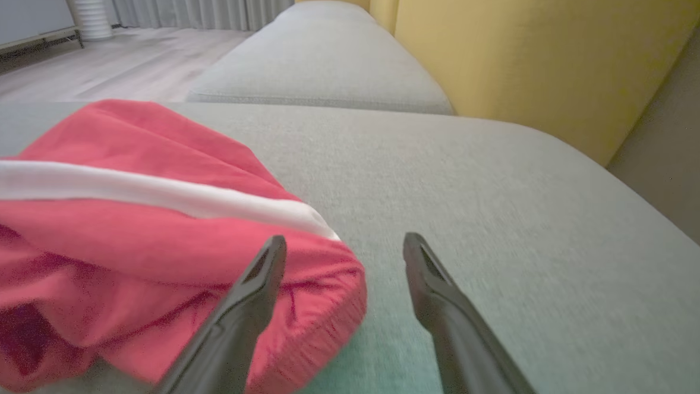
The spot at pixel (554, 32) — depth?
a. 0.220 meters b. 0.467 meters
b.
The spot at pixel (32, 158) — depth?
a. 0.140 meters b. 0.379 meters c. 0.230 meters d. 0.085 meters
a.
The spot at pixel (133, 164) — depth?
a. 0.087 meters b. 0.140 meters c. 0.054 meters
b.
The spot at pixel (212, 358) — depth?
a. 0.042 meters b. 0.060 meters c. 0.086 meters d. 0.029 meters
b.
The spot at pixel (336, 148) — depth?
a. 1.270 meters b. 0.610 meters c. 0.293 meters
c.
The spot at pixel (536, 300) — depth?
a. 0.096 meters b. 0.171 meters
b.
